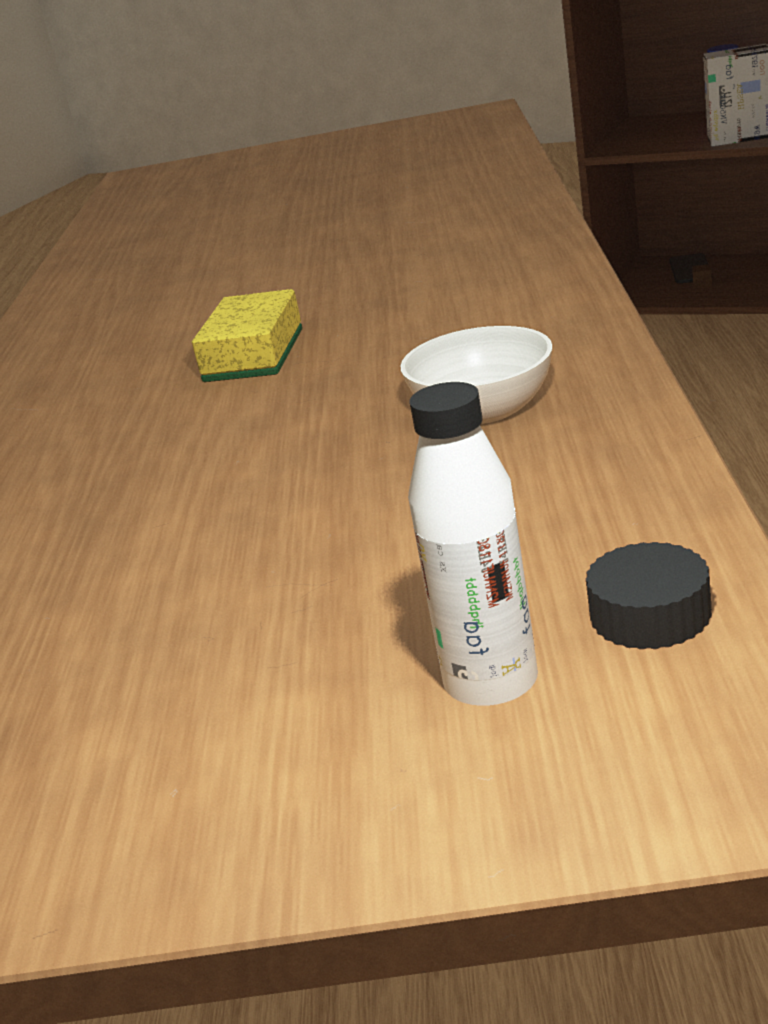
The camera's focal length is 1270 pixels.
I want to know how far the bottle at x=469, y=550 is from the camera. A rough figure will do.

55 centimetres

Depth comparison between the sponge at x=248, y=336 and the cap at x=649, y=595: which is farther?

The sponge

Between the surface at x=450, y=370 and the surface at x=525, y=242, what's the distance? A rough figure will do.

34 centimetres

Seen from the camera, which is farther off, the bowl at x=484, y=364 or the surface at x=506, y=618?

The bowl at x=484, y=364

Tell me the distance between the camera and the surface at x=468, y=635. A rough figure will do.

58 centimetres

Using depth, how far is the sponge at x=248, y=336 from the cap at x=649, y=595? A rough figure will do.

49 centimetres

